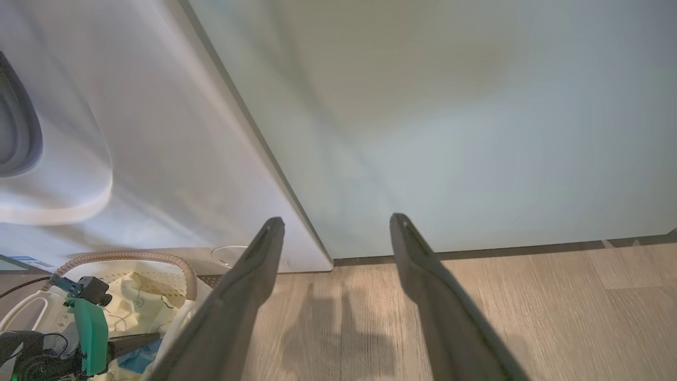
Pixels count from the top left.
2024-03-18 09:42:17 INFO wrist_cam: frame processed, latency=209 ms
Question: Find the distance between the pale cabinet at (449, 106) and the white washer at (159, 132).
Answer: 20.1 cm

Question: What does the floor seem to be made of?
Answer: The floor seems to be wood or a wood-look laminate.

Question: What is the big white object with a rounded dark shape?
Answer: It looks like a front-loading washing machine.

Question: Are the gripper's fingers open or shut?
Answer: The gripper's fingers are open.

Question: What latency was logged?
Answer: The logged latency was 209 ms.

